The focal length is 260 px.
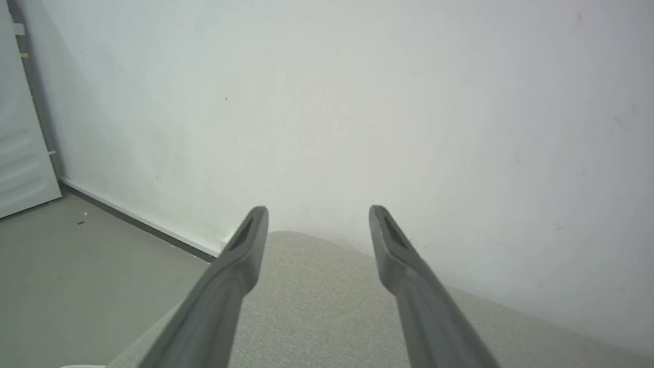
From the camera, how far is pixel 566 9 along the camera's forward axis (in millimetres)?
341

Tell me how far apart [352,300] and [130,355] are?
11.06 inches

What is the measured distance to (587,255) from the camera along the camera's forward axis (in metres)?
0.46

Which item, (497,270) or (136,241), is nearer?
(497,270)

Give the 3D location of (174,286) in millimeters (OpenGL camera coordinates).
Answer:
(-469, -316, -804)

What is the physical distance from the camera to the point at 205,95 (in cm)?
63.8

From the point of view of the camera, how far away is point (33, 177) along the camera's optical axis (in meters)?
0.95

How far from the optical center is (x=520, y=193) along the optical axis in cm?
46.3

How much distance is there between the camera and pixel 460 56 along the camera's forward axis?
41.5 cm

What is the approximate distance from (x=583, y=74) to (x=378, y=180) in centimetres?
36.9

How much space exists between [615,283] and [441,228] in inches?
12.74

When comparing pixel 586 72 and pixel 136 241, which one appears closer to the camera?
pixel 586 72

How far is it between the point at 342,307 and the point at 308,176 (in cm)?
32.3

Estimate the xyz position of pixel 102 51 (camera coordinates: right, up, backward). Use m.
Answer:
(-0.645, 0.380, -0.710)

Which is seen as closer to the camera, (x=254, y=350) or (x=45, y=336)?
(x=254, y=350)

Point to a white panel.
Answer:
(11, 150)

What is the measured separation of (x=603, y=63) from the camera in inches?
13.77

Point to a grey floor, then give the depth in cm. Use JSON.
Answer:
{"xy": [70, 267], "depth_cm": 81.0}

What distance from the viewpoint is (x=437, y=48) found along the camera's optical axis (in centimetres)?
42.2
